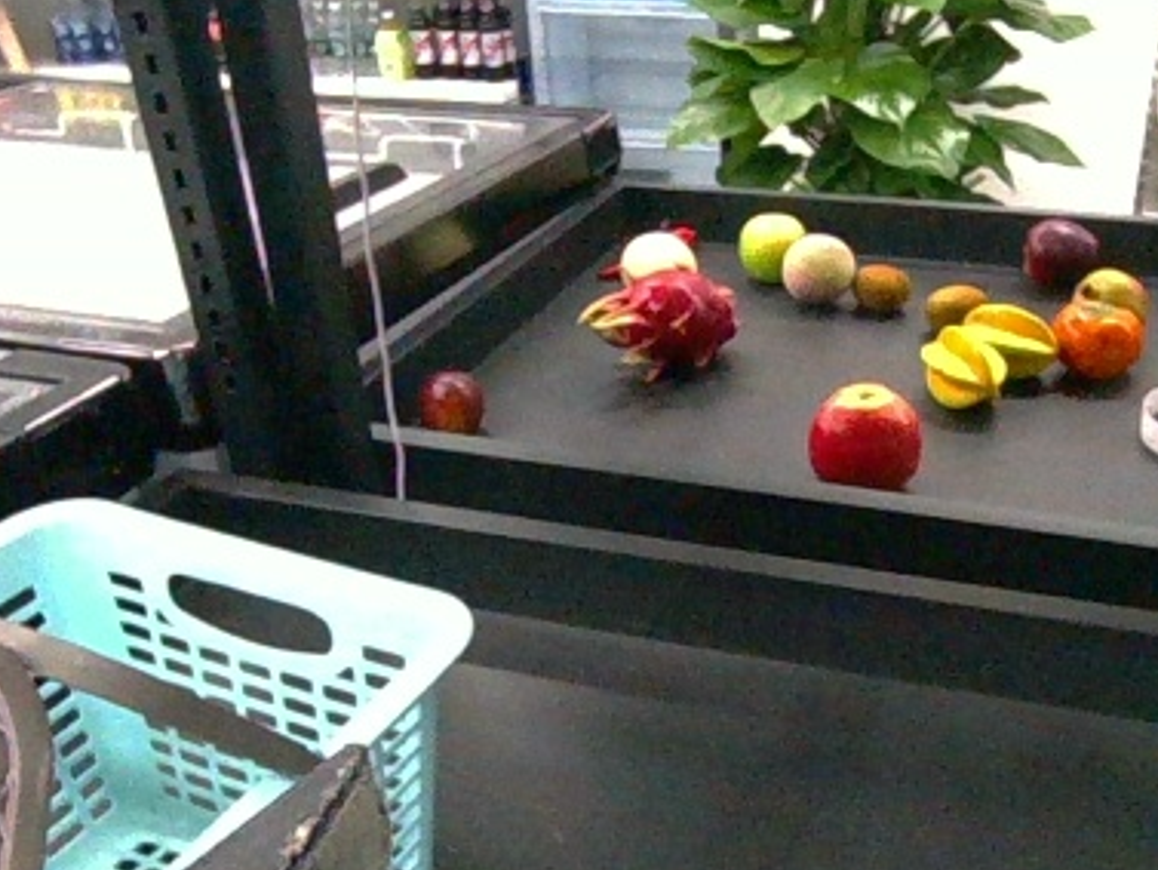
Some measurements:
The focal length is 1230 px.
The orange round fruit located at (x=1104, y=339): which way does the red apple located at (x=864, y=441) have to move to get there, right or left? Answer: Right
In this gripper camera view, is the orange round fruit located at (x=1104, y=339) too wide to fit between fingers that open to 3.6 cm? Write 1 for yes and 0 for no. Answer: 1
